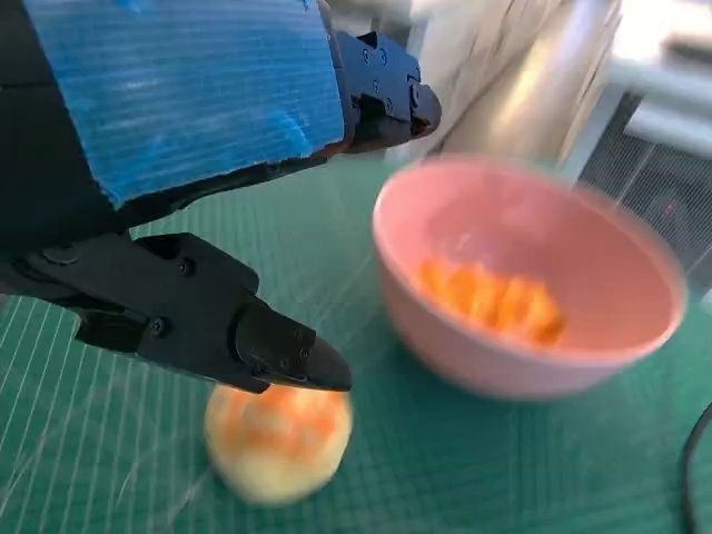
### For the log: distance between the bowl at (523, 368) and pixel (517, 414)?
0.096 m

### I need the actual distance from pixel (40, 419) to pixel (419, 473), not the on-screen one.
0.217 m

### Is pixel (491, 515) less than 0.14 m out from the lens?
no

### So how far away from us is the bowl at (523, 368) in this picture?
0.217 m

